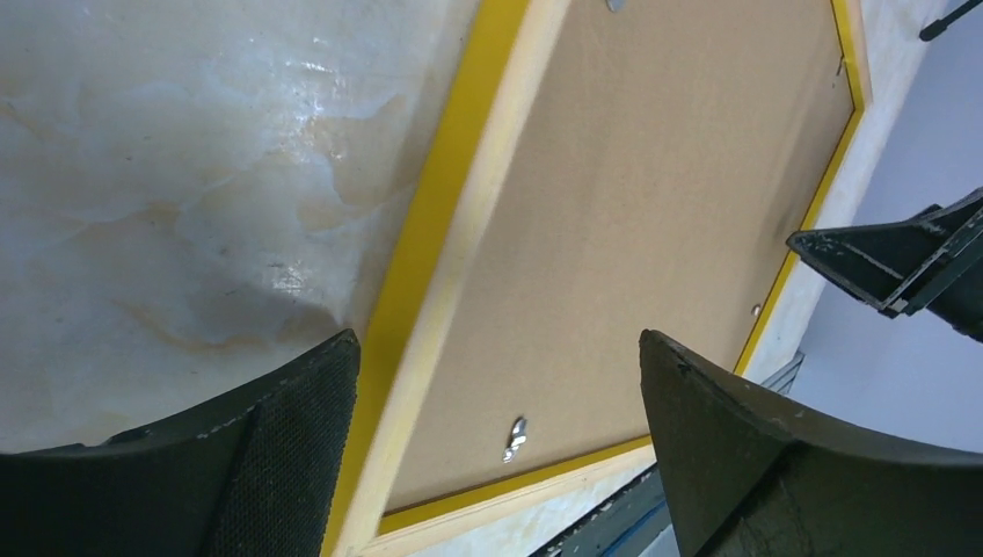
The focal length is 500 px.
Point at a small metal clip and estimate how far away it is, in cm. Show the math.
Position in the image: (517, 438)
Edges: (510, 461), (524, 417)
Apparent size = √((524 − 510)² + (461 − 417)²) = 46 px
True size ≈ 2.3 cm
Distance from the camera = focal length × true size ÷ apparent size = 500 × 2.3 ÷ 46 = 25.0 cm
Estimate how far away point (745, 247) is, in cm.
38.6
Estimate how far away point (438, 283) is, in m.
0.155
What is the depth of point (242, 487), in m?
0.081
